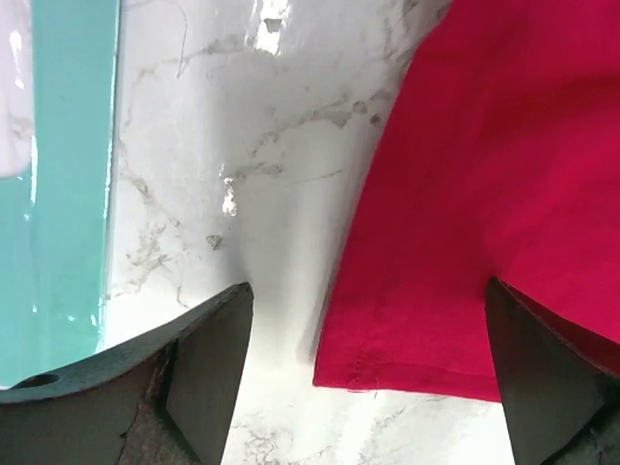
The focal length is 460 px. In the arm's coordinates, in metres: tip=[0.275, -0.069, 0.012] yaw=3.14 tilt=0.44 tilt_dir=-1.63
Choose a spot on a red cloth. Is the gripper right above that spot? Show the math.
Red cloth: at (560, 151)
Going straight down, the gripper lands at: (366, 291)
Gap right in the picture ≈ 0.056 m
Gap up in the picture ≈ 0.046 m
Picture right, in the arm's axes = (cos(yaw), sin(yaw)) = (cos(3.14), sin(3.14)) = (-1.000, 0.002)
Picture up, in the arm's axes = (-sin(yaw), cos(yaw)) = (-0.002, -1.000)
Move = gap right × picture right + gap up × picture up = 0.056 × (-1.000, 0.002) + 0.046 × (-0.002, -1.000) = (-0.056, -0.046) m
New position = tip + move = (0.275, -0.069) + (-0.056, -0.046) = (0.219, -0.115) m
Distance to move = √((-0.056)² + (-0.046)²) = 0.072 m
Lined up (within 0.02 m)? 0.072 ≥ 0.02, so no
